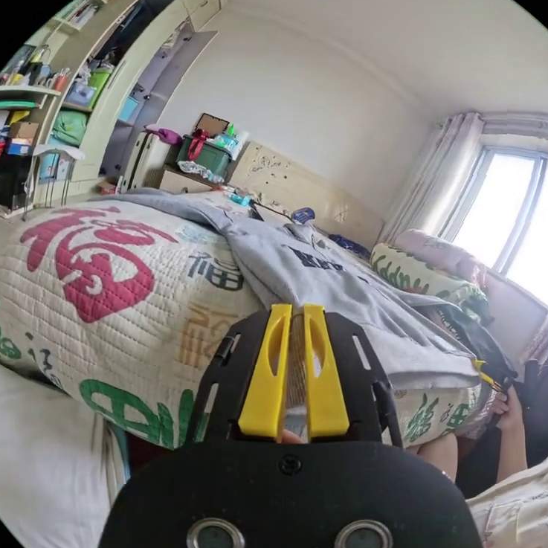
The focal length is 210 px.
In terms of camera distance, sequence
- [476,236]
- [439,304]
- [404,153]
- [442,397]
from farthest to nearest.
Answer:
[404,153] > [476,236] > [439,304] > [442,397]

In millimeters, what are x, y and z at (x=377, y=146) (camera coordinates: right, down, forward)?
(1776, -2363, 3145)

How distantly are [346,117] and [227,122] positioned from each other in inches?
77.68

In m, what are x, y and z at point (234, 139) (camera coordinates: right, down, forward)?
(-0.618, -2.009, 2.792)

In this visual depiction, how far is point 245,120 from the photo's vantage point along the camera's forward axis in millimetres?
2890

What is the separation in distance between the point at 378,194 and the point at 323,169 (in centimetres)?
112.8

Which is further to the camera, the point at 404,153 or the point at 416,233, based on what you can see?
the point at 404,153

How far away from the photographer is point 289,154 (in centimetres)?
314.6

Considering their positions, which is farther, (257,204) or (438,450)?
(257,204)

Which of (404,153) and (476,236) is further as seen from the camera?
(404,153)

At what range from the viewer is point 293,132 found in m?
3.024

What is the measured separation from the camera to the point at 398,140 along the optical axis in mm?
3088

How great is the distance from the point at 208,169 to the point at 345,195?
7.416 ft

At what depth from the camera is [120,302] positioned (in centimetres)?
25.3

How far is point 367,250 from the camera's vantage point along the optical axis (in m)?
3.463

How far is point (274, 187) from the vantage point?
3.230 m

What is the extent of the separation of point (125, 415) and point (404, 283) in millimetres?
2177

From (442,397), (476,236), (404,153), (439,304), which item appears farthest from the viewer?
(404,153)

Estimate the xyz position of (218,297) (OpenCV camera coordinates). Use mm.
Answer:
(-96, 39, 351)

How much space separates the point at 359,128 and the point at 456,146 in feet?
5.563

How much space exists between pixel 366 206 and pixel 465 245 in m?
1.836

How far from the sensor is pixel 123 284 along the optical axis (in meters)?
0.269

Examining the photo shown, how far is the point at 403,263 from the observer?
1.939m
